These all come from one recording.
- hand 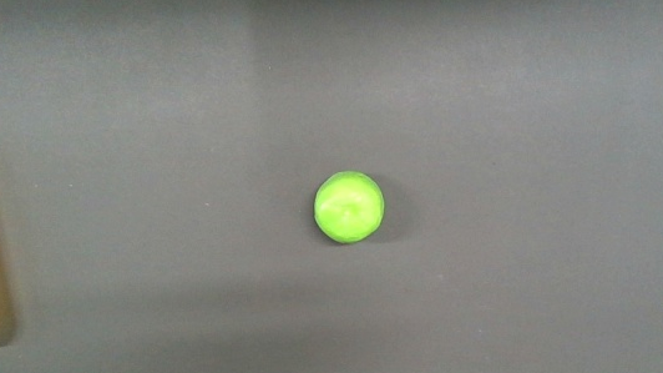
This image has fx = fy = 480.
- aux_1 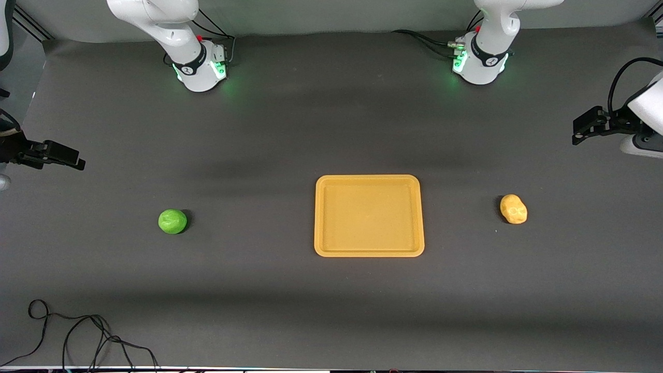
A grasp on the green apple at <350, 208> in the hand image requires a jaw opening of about 8 cm.
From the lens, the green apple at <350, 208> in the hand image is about 51 cm away.
